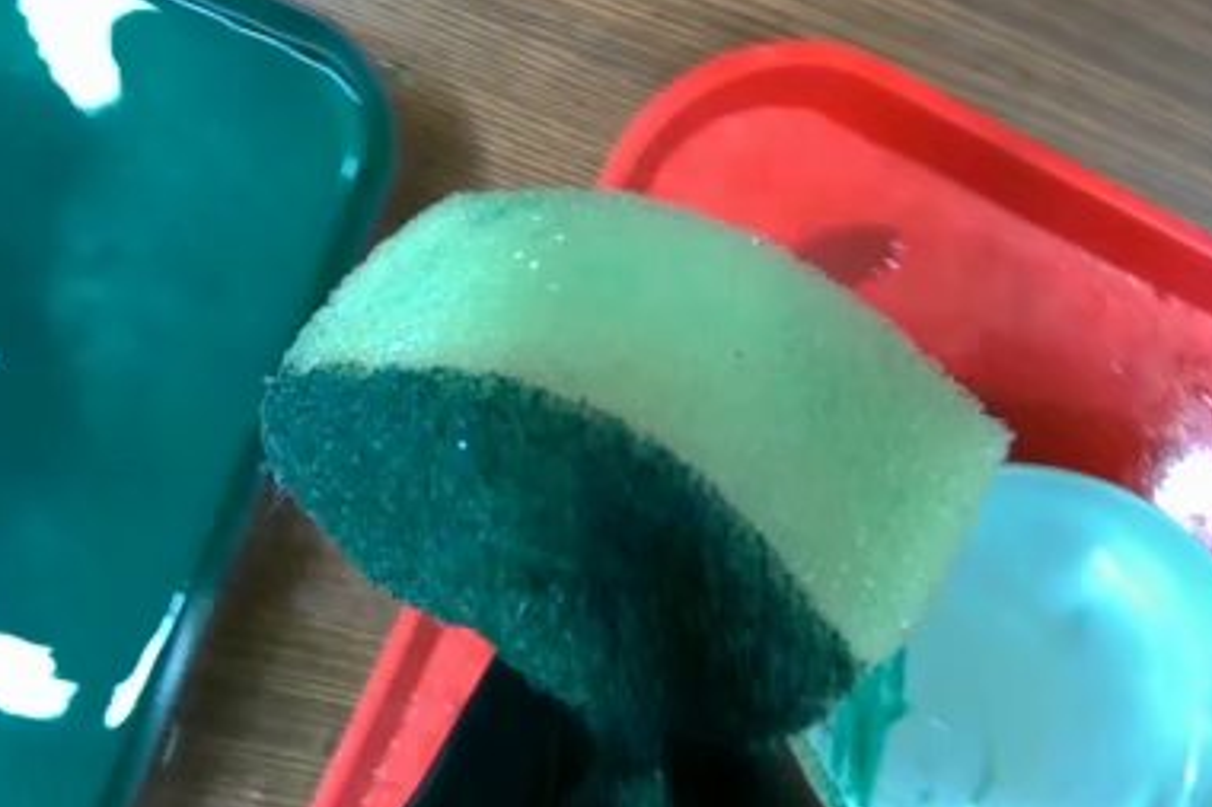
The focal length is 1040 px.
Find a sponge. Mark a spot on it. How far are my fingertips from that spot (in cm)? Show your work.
Where the fingertips would meet: at (614, 653), depth ≈ 9.5 cm
Sponge: at (617, 441), depth ≈ 6.3 cm
Forward = object depth − fingertip depth = 6.3 − 9.5 = -3.2 cm
Right of the fingertips ≈ 0.0 cm
Down from the fingertips ≈ -2.4 cm
Total distance = √(forward² + right² + down²) = √((-3.2)² + 0.0² + (-2.4)²) = 4.0 cm
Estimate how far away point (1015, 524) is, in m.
0.272
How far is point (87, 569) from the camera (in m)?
0.239
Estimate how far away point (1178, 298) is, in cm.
27.5
